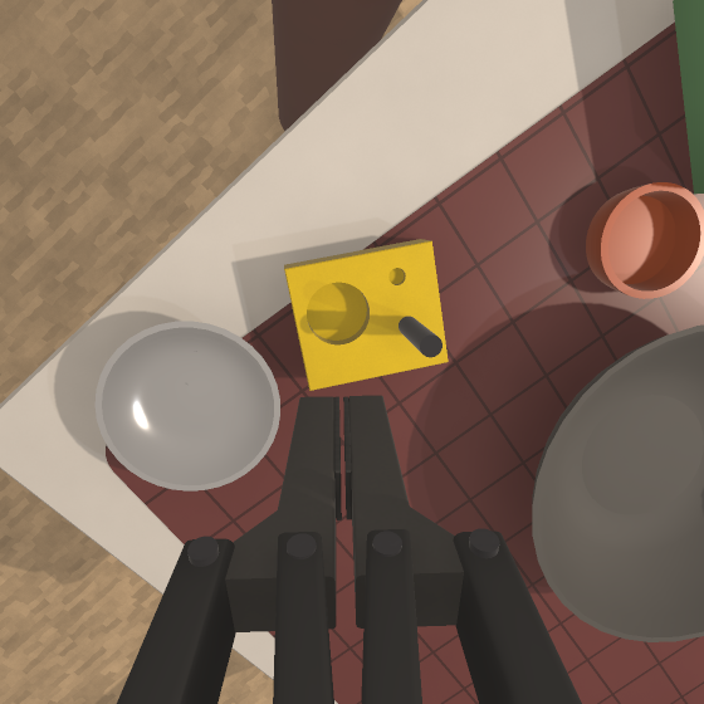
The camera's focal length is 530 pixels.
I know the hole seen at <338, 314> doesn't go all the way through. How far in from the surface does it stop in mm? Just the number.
9
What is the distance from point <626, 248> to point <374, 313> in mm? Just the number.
143
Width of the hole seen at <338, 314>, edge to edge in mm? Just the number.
30
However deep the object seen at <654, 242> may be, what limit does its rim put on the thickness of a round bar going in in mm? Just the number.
49
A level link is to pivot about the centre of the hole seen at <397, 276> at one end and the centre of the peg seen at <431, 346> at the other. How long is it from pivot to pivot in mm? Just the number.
24
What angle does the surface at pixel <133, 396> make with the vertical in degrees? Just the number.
50
